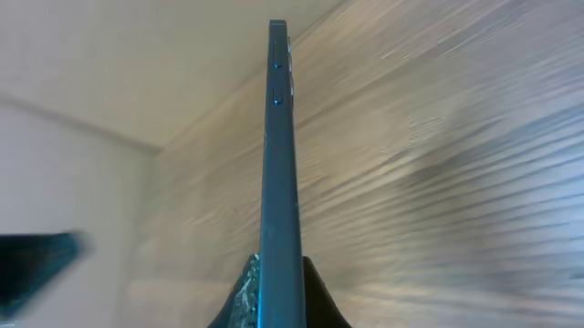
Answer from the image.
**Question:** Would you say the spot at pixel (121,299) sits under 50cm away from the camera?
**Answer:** No.

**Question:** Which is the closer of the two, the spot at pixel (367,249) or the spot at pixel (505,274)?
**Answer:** The spot at pixel (505,274).

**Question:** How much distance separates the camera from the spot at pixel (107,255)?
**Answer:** About 83cm.

